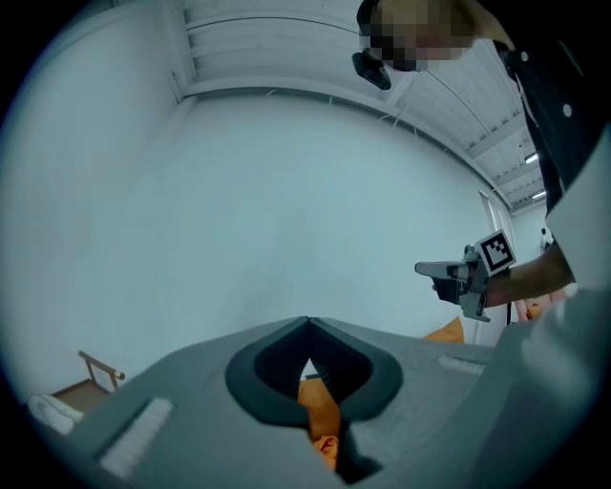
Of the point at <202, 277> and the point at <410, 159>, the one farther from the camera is the point at <410, 159>.
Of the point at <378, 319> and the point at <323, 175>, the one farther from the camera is the point at <323, 175>.
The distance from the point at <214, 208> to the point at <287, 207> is 0.38 meters.
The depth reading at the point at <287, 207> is 0.72 meters.
